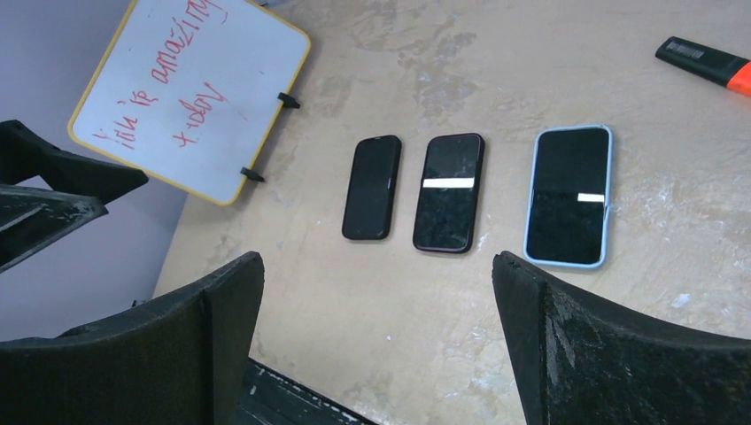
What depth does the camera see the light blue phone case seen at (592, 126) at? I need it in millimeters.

about 397 millimeters

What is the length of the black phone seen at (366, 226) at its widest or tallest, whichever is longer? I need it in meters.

about 0.151 meters

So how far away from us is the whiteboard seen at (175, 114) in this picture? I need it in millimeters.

about 647 millimeters

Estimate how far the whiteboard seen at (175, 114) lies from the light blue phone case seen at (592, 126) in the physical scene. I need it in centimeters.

about 62.7 centimeters

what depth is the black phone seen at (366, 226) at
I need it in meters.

about 0.521 meters

